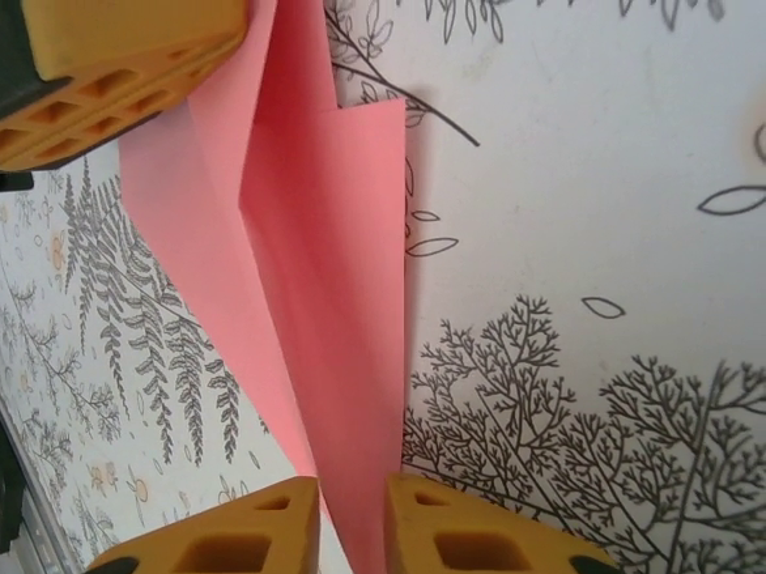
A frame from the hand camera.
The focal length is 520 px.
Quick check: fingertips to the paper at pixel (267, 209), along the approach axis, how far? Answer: 4.3 cm
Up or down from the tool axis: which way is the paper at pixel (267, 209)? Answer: Up
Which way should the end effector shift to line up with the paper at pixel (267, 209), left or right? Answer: Left
